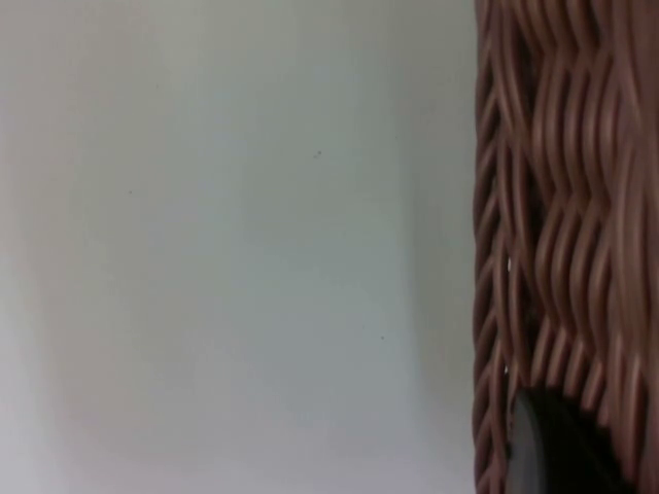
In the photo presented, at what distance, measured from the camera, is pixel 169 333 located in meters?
0.257

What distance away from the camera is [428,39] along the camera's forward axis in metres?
0.294

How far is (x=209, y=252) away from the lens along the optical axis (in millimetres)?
261

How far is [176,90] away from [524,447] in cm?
19.1

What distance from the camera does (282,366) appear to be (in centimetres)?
28.0

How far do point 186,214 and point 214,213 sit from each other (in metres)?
0.011

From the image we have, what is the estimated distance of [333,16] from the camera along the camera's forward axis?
273mm

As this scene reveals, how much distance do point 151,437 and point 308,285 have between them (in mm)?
90

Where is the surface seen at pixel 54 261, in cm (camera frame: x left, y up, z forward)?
(10.4, -0.1, 23.7)

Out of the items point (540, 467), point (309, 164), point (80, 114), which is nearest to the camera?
point (540, 467)

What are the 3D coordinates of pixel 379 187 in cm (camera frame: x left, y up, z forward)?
(-2.1, 3.3, 29.1)

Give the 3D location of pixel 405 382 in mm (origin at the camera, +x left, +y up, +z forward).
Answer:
(-35, -60, 308)

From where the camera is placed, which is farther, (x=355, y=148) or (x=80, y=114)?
(x=355, y=148)

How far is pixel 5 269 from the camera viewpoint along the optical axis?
0.755ft

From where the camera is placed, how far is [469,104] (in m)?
0.308

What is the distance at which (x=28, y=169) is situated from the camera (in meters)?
0.230

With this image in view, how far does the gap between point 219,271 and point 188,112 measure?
65 mm

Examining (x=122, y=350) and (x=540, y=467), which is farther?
(x=122, y=350)

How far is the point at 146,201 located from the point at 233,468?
0.120 meters

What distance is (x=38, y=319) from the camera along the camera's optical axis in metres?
0.236

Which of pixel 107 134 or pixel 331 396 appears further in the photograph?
pixel 331 396

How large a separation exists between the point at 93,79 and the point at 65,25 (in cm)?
2.1

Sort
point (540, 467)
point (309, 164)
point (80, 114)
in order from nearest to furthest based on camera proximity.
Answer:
point (540, 467) < point (80, 114) < point (309, 164)
